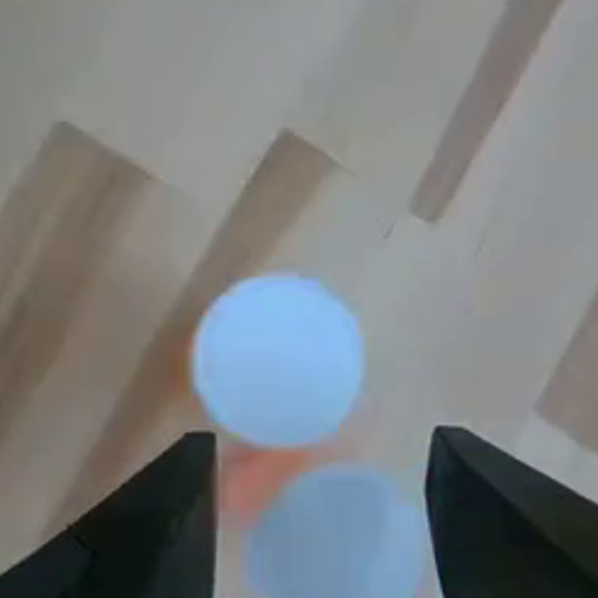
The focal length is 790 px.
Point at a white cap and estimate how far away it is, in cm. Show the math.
Position in the image: (275, 346)
Endpoints: (278, 275), (278, 446)
Apparent span = 446 − 275 = 171 px
True span ≈ 2.5 cm
Distance = focal length × true span / apparent span = 790 × 2.5 / 171 = 11.5 cm
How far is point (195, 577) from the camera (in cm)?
8.7
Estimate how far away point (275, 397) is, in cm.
11.7
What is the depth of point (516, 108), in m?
0.193
